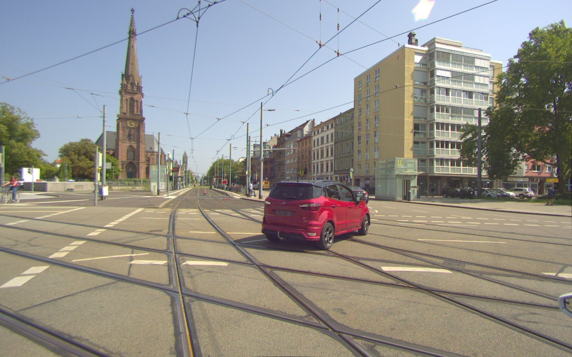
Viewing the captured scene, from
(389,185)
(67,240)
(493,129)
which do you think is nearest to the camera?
(67,240)

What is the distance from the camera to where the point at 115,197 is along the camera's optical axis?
84.5 feet

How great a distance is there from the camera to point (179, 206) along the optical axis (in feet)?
60.7

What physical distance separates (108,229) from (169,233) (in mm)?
2265

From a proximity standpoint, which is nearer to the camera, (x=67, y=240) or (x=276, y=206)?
(x=276, y=206)

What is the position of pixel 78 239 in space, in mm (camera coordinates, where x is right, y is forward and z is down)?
(-5503, 7701, 1493)

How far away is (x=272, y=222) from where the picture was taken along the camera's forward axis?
6.47 metres

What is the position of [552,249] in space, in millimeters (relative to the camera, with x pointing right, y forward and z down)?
(6359, 7056, 1589)

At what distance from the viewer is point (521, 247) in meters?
7.21

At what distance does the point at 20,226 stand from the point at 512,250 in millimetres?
14356

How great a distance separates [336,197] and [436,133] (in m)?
44.0

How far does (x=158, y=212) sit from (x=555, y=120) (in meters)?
42.2

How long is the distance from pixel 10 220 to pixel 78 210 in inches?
157

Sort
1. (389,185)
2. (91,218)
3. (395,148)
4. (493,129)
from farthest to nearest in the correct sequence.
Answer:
1. (395,148)
2. (493,129)
3. (389,185)
4. (91,218)

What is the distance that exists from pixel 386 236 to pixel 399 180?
23.7m

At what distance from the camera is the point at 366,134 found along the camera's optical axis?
183ft

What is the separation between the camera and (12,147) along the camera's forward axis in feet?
240

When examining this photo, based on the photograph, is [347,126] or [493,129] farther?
[347,126]

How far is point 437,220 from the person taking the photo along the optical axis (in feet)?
40.6

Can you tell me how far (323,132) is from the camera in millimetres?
74715

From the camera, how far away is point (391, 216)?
13.7 meters

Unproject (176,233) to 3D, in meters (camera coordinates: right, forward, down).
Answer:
(-3.31, 8.69, 1.52)

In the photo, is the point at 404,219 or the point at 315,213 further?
the point at 404,219
